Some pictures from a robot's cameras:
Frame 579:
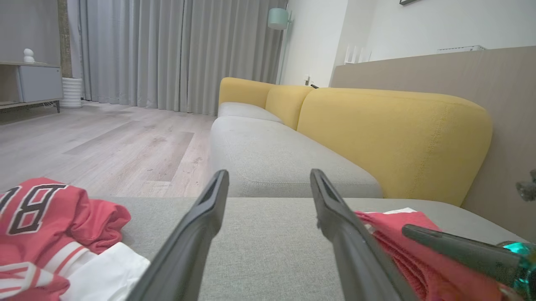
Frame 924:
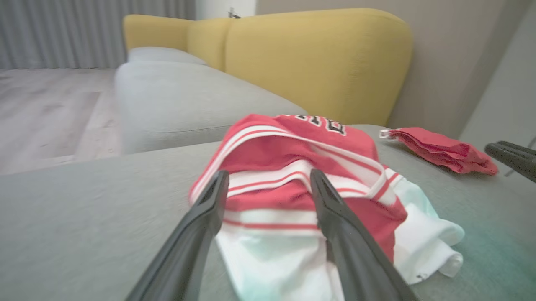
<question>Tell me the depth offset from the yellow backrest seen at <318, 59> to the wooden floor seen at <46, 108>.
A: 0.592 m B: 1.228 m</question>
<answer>A</answer>
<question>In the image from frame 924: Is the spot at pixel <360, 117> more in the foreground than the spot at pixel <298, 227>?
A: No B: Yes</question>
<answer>A</answer>
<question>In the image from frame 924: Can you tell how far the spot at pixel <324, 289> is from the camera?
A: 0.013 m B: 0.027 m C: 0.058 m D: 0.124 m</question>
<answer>D</answer>
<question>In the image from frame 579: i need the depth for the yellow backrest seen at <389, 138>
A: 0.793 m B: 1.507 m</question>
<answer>A</answer>
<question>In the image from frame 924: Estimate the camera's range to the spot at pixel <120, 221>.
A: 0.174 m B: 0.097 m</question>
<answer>A</answer>
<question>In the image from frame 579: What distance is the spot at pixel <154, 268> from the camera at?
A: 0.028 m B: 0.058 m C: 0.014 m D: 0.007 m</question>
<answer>B</answer>
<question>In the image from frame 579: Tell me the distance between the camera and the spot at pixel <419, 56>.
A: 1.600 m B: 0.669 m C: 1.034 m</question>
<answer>C</answer>
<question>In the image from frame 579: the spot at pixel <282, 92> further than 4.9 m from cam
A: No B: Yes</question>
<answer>A</answer>
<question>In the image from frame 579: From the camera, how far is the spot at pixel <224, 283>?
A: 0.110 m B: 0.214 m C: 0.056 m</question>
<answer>B</answer>
